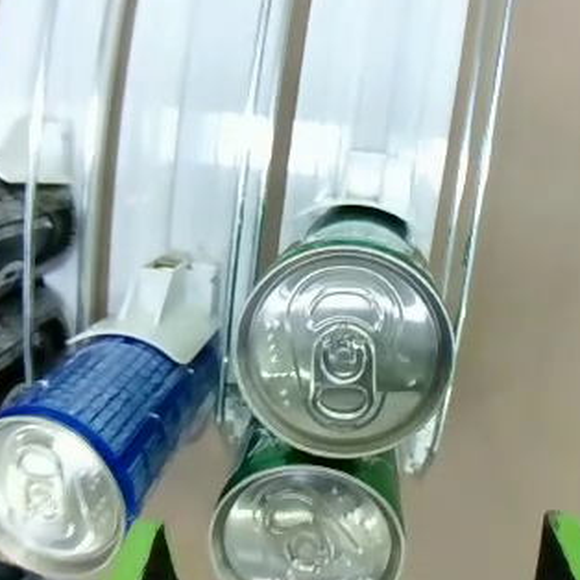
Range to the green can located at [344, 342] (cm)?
around 15.3 centimeters
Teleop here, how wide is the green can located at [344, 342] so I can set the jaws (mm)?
around 51 millimeters
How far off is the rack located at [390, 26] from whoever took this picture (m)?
around 0.260 meters
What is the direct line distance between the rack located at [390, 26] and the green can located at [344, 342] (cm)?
around 16.5 centimeters
